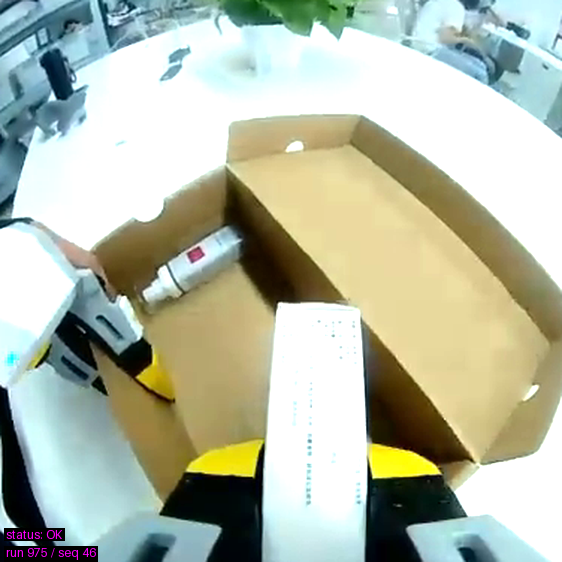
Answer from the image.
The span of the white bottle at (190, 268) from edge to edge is 3.5 cm.
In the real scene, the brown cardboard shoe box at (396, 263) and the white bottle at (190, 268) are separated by 18.5 cm, point to point.
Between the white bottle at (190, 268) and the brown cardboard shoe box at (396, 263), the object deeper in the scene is the white bottle.
